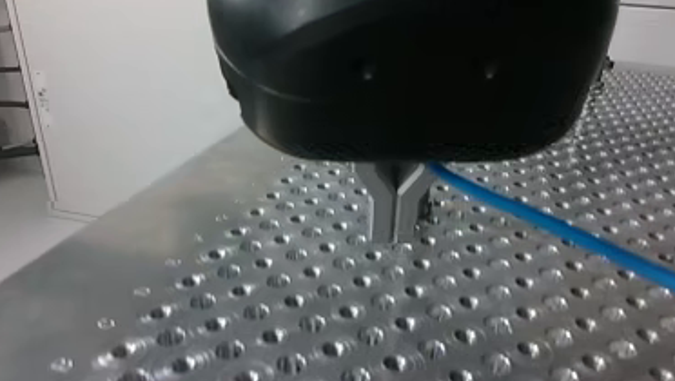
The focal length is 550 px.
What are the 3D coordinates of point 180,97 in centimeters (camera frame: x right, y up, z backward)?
(-37.7, 22.4, -134.5)

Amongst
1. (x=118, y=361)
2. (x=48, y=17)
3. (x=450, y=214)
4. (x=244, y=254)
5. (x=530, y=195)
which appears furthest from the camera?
(x=48, y=17)

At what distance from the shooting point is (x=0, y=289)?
19.5cm

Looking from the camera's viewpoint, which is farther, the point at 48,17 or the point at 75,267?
the point at 48,17

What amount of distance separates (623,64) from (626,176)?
378mm

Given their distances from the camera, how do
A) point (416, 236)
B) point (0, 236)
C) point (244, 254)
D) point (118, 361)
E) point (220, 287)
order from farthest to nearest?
point (0, 236) > point (416, 236) > point (244, 254) > point (220, 287) > point (118, 361)

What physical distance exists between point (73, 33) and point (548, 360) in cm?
144.1

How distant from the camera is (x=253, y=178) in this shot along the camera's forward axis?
292 mm

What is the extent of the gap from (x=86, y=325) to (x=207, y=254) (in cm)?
5.4

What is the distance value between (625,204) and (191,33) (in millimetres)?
1154

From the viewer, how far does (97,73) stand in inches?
54.53

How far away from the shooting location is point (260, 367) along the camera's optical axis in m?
0.165

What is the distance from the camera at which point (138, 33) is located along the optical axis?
51.43 inches

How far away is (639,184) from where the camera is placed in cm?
30.8

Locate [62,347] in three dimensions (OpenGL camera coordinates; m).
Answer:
(-0.084, -0.048, -0.170)

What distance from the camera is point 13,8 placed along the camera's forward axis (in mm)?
1375

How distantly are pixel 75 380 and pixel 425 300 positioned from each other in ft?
0.376

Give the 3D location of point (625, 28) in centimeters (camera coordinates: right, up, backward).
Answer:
(53.3, 30.1, -102.0)

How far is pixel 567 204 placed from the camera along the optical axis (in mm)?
279

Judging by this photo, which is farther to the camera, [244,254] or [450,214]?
[450,214]

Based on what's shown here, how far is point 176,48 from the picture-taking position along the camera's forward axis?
1.295m

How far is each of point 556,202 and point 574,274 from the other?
0.071m

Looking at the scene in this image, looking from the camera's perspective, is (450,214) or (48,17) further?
(48,17)
